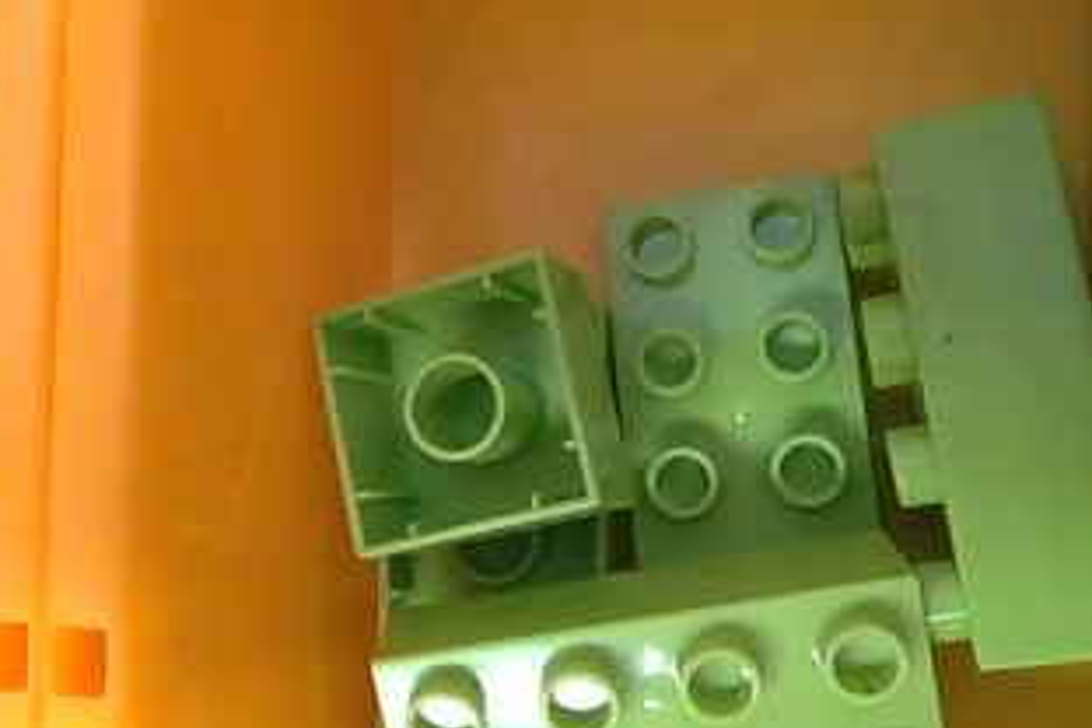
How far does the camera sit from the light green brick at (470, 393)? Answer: About 17.5 centimetres.
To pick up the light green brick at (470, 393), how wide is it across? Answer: About 3.4 centimetres.
